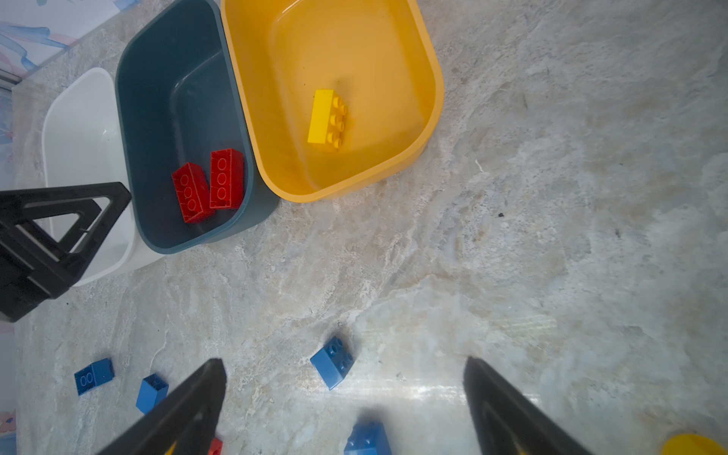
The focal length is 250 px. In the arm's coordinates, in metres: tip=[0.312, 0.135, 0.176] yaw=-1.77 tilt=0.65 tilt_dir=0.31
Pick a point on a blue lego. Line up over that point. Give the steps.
Blue lego: at (332, 361)
Where the gripper would land: (401, 297)
Gap right in the image ≈ -0.059 m
Gap up in the image ≈ -0.052 m
Image right, in the arm's axes = (cos(yaw), sin(yaw)) = (cos(-1.77), sin(-1.77)) = (-0.198, -0.980)
Image up, in the arm's axes = (-sin(yaw), cos(yaw)) = (0.980, -0.198)
Move = gap right × image right + gap up × image up = -0.059 × (-0.198, -0.980) + (-0.052) × (0.980, -0.198) = (-0.039, 0.068) m
Goal = tip + move = (0.312, 0.135) + (-0.039, 0.068) = (0.273, 0.203) m
Distance to move = √((-0.039)² + 0.068²) = 0.078 m
Already lined up (within 0.02 m)? 0.078 ≥ 0.02, so no
